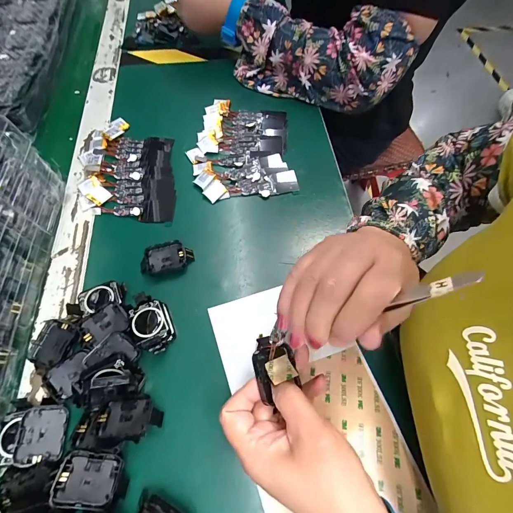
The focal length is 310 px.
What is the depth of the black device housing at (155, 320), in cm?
29.2
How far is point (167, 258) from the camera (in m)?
0.322
